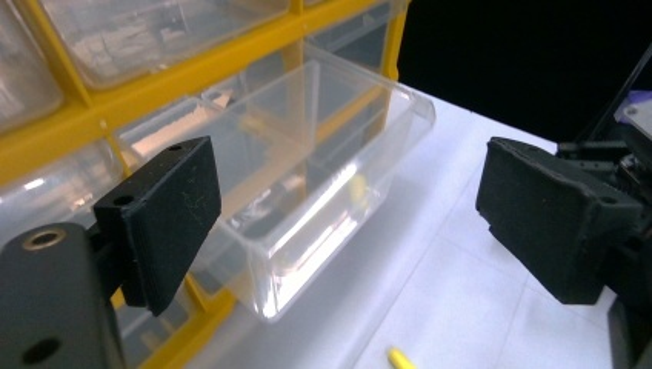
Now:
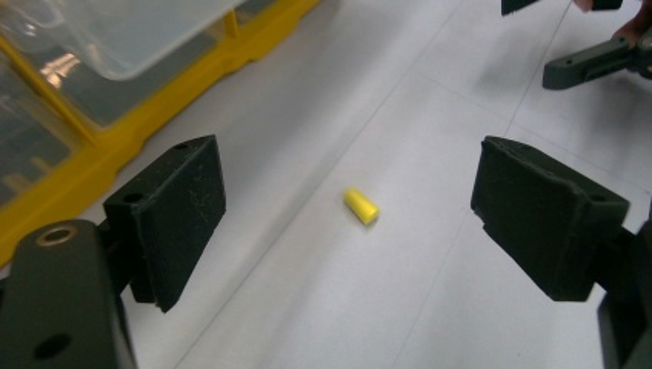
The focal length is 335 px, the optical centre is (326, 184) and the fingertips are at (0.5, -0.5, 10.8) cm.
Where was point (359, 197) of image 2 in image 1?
[401, 358]
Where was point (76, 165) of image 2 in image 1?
[191, 327]
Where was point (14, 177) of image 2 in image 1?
[148, 335]
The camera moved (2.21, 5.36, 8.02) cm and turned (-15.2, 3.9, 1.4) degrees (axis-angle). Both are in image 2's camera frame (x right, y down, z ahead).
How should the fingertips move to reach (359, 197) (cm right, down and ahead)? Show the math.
Same point in image 1: (401, 358)
Lens distortion: small
Corrected for the turn = (401, 358) rotated by (15.2, -3.9, -1.4) degrees = (374, 254)
Shift in y = 254 - 197 = 57 px
Pixels from centre = 254 - 184 = 70 px
Depth = (focal length * move down - pixels from centre * move ahead) / shift = (335 * 5.36 - 70 * 8.02) / 57 = (1795.6 - 561.4) / 57 = 1234.2 / 57 = 21.7 cm
Right of the camera = (x - centre x) * depth / focal length = (359 - 326) * 21.7 / 335 = 2.1 cm
Down from the camera = (y - centre y) * depth / focal length = (197 - 184) * 21.7 / 335 = 0.8 cm
Offset = (right, down, depth) - fingertips = (2.1, 0.8, 21.7) - (0.5, -0.5, 10.8) = (1.6, 1.3, 10.9) cm
Between the fingers? no
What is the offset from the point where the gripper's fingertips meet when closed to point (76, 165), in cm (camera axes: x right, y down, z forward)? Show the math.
Same point in image 1: (191, 327)
Lens distortion: small
Corrected for the turn = (191, 327) rotated by (15.2, -3.9, -1.4) degrees = (177, 236)
Shift in x = 177 - 76 = 101 px
Pixels from centre = 177 - 326 = -149 px
Depth = (focal length * move right - pixels from centre * move ahead) / shift = (335 * 2.21 - (-149) * 8.02) / 101 = (740.35 - (-1194.98)) / 101 = 1935.33 / 101 = 19.2 cm
Right of the camera = (x - centre x) * depth / focal length = (76 - 326) * 19.2 / 335 = -14.3 cm
Down from the camera = (y - centre y) * depth / focal length = (165 - 184) * 19.2 / 335 = -1.1 cm
Offset = (right, down, depth) - fingertips = (-14.3, -1.1, 19.2) - (0.5, -0.5, 10.8) = (-14.8, -0.6, 8.4) cm
Between the fingers? no
